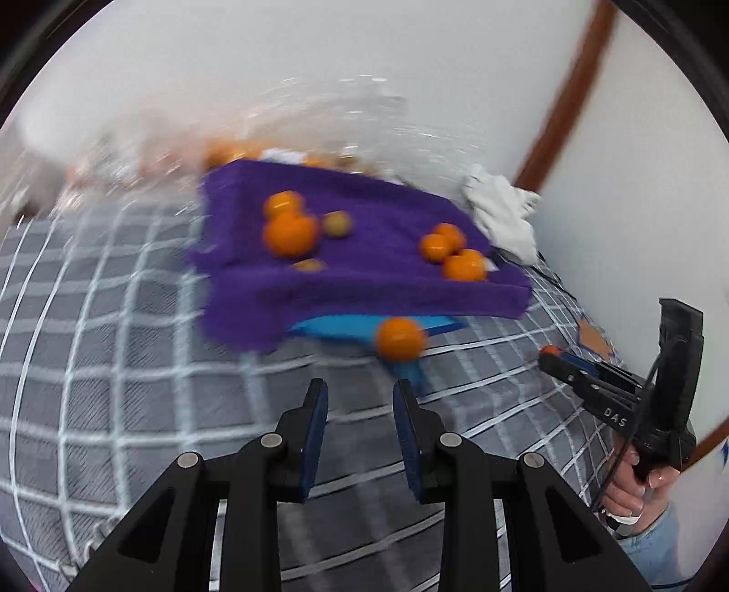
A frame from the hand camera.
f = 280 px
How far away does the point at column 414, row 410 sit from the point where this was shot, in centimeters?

About 9.3 centimeters.

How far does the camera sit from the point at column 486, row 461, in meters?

0.065 meters.

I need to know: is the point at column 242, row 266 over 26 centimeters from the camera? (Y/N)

N

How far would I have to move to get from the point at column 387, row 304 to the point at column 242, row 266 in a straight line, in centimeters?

roughly 10.8 centimeters

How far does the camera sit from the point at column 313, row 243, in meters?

Looks like 0.225 meters.

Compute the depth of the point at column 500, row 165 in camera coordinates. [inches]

The camera is 23.0 inches from the point at column 500, row 165.

